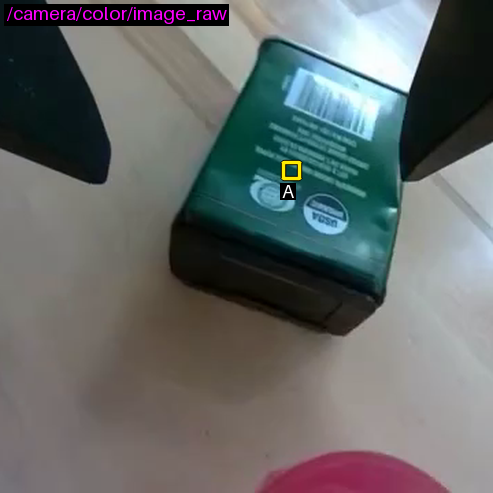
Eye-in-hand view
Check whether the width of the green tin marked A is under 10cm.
Yes.

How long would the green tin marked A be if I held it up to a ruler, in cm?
8.5

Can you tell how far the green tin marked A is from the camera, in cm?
12.4

